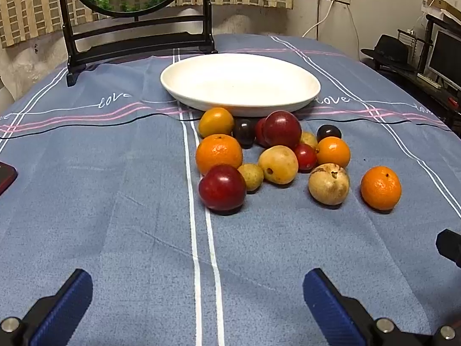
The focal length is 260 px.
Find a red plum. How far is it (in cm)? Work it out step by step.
Pixel: (222, 188)
Opposite edges: (215, 165), (229, 211)
Apparent size = sqrt((229 - 215)**2 + (211 - 165)**2) = 48 px
Physical size ~ 3.9 cm
Depth = focal length * physical size / apparent size = 260 * 3.9 / 48 = 21.1 cm
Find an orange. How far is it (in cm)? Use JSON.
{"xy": [380, 187], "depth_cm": 19.7}
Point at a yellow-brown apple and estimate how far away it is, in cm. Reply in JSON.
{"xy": [329, 183], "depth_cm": 20.4}
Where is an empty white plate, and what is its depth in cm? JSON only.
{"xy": [238, 84], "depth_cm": 41.1}
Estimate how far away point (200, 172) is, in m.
0.253
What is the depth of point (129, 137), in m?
0.311
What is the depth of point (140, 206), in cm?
22.6
